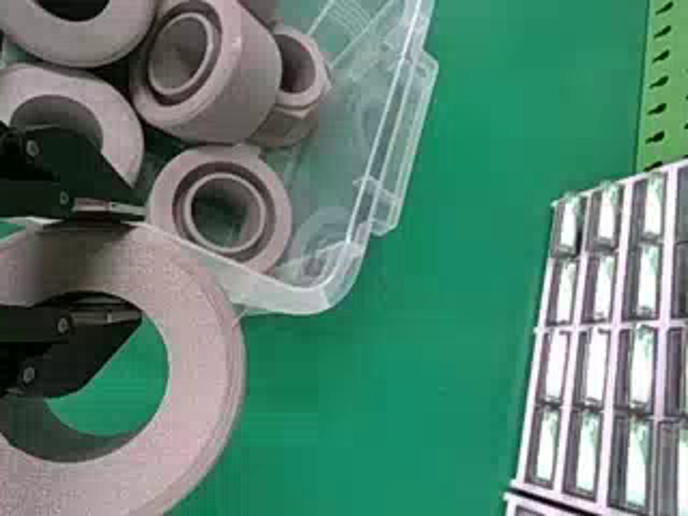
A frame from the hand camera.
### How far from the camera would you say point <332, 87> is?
41.0 cm.

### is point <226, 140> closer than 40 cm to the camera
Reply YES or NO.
YES.

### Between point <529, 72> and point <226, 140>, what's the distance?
44.7 cm.

